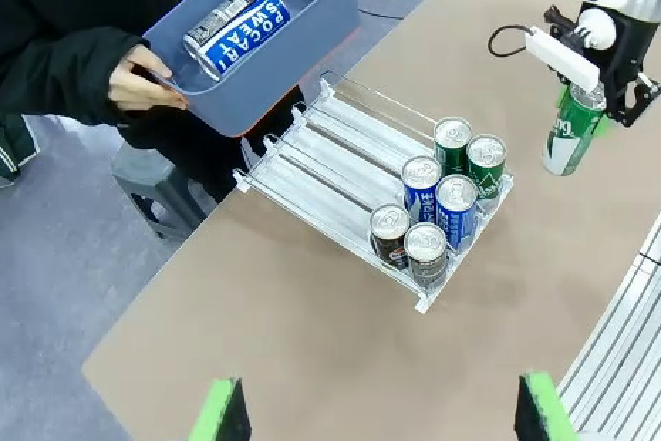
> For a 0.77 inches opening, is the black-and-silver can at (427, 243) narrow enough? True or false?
false
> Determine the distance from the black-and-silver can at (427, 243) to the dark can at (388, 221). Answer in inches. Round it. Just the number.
2
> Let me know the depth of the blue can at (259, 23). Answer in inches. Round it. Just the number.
25
